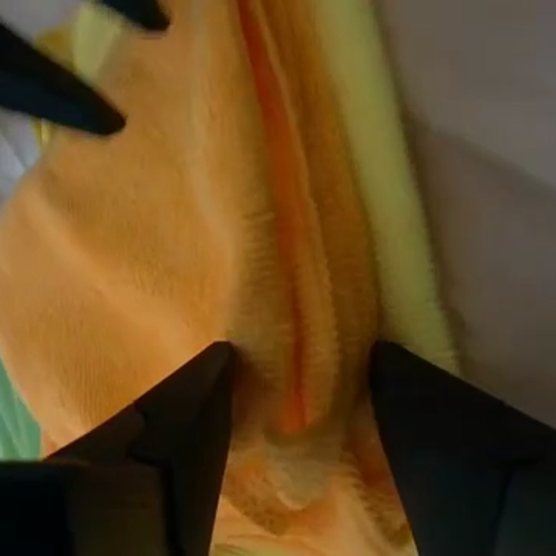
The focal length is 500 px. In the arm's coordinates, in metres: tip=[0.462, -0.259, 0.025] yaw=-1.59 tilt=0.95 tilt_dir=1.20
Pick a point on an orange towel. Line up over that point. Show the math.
Orange towel: pixel (141, 232)
Where the gripper would land: (314, 369)
Gap right in the image ≈ -0.070 m
Gap up in the image ≈ 0.032 m
Image right, in the arm's axes = (cos(yaw), sin(yaw)) = (cos(-1.59), sin(-1.59)) = (-0.019, -1.000)
Image up, in the arm's axes = (-sin(yaw), cos(yaw)) = (1.000, -0.019)
Move = gap right * image right + gap up * image up = -0.070 * (-0.019, -1.000) + 0.032 * (1.000, -0.019) = (0.033, 0.069) m
Goal = tip + move = (0.462, -0.259) + (0.033, 0.069) = (0.495, -0.190) m
Length of the move = sqrt(0.033^2 + 0.069^2) = 0.076 m
Lined up already (within 0.02 m)? 0.076 >= 0.02, so no
